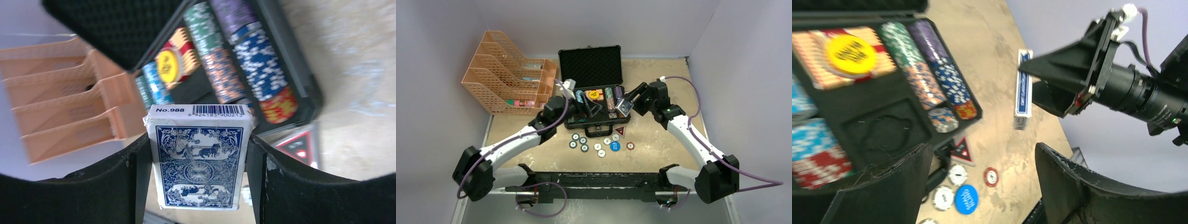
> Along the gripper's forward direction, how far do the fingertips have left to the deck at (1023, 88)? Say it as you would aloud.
one hundred millimetres
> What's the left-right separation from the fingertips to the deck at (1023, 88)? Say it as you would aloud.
right forty-four millimetres
